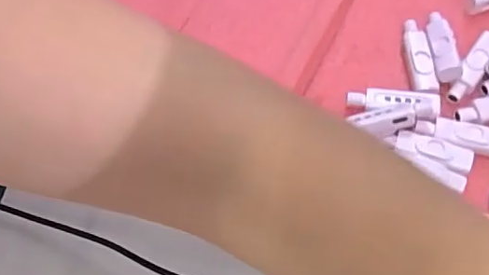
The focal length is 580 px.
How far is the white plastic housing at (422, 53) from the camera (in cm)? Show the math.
Edges: (408, 20), (427, 93)
Actual size ≈ 4.9 cm
Size in pixels = √((427 − 408)² + (93 − 20)²) = 75 px
Depth = focal length × actual size ÷ size in pixels = 580 × 4.9 ÷ 75 = 37.9 cm
